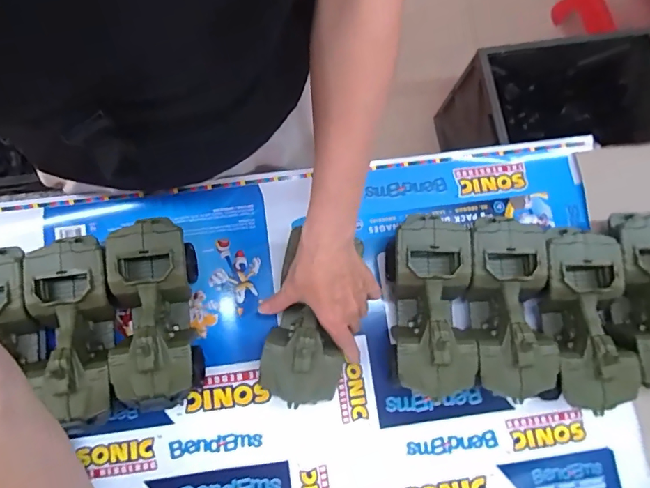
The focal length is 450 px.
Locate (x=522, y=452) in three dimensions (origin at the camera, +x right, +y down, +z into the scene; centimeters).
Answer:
(21.5, 22.6, 49.3)

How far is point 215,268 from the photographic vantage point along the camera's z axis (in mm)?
512

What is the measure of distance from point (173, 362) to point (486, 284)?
327mm

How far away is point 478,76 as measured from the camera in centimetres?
104.7

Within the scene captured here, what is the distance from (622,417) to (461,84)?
2.816 feet

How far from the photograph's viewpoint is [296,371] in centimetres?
42.6

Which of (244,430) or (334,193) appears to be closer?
(334,193)

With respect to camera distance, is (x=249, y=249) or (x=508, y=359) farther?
(x=249, y=249)

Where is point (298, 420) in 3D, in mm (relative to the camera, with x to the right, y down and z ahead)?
(-29, 192, 484)

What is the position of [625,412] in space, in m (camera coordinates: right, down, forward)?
(0.331, 0.186, 0.506)

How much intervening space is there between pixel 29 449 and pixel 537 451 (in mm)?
481

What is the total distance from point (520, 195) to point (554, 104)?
27.61 inches

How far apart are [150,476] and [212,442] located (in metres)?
0.07

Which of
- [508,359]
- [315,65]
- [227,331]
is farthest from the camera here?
[227,331]

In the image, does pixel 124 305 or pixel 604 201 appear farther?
pixel 604 201

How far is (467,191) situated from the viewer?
21.80 inches

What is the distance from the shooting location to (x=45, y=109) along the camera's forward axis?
242 millimetres

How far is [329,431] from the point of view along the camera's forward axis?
48.6 cm

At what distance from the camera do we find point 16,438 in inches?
10.30

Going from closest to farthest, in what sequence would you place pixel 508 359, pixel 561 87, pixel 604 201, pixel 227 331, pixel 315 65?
1. pixel 315 65
2. pixel 508 359
3. pixel 227 331
4. pixel 604 201
5. pixel 561 87

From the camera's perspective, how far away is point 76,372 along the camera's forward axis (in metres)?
0.41

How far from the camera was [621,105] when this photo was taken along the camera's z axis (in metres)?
1.07

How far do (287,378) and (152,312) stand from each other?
0.488 feet
